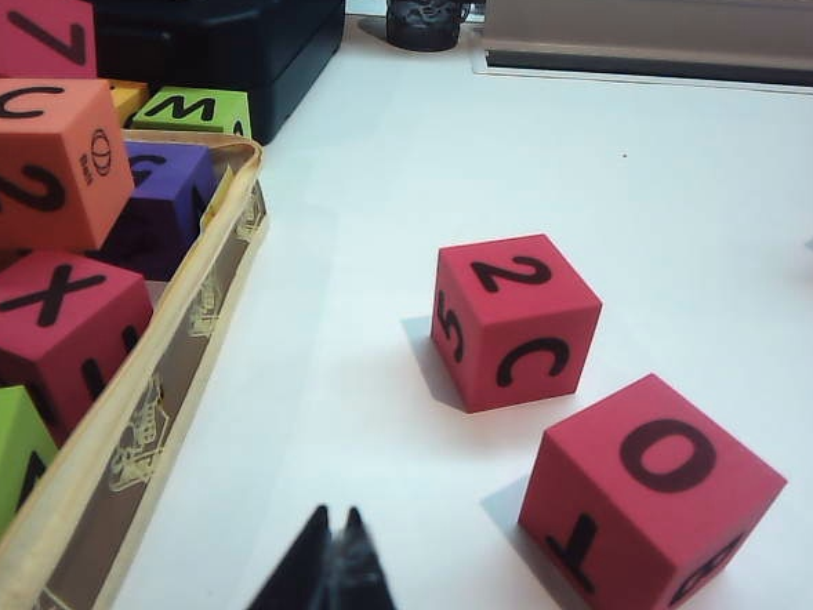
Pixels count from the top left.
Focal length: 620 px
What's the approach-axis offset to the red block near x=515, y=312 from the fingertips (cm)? 13.7 cm.
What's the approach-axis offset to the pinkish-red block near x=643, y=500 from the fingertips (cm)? 6.0 cm.
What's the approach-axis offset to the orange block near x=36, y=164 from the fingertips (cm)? 15.4 cm.
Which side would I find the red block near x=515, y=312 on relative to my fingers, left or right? Right.
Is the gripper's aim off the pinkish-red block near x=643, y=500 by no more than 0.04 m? No.
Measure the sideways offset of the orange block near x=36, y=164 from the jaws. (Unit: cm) Left 12.2 cm.
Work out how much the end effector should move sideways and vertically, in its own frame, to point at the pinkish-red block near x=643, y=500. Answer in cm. Right 7.7 cm, down 5.9 cm.
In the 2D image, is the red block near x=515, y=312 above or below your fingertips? Above.
